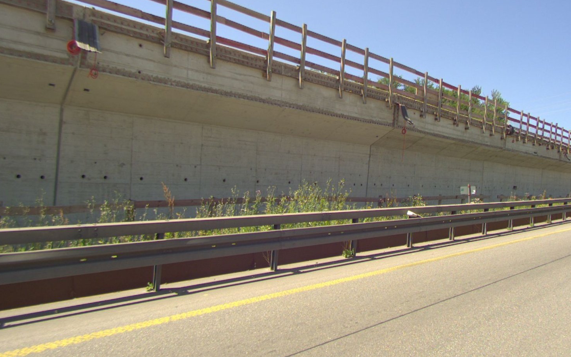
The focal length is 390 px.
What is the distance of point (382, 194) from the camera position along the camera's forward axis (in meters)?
12.8

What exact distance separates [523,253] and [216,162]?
7.69 meters

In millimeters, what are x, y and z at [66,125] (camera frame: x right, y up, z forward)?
(-4599, 1066, 8409)

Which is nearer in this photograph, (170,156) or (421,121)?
(170,156)

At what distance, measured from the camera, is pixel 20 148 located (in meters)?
7.96

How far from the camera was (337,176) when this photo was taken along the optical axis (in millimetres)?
13521

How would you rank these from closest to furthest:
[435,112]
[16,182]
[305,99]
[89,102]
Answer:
1. [16,182]
2. [89,102]
3. [305,99]
4. [435,112]

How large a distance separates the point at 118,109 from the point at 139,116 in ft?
1.68

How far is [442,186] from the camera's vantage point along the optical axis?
58.9ft

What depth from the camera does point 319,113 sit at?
453 inches

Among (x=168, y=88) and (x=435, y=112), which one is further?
(x=435, y=112)

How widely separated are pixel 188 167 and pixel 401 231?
551 centimetres

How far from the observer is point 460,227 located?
12.1 metres

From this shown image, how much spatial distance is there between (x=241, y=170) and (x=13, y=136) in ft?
17.2

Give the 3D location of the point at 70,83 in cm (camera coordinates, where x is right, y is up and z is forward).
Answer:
(-424, 182, 791)

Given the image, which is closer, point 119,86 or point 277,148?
point 119,86

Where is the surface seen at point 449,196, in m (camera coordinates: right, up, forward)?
(6.68, -0.72, 15.46)

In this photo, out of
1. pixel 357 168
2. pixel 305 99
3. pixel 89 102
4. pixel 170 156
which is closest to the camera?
pixel 89 102

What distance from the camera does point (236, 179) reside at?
11.0 m

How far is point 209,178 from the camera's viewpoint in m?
10.5

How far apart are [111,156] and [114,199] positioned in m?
0.93

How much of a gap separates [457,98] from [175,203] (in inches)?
515

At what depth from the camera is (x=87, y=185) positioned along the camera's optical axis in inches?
343
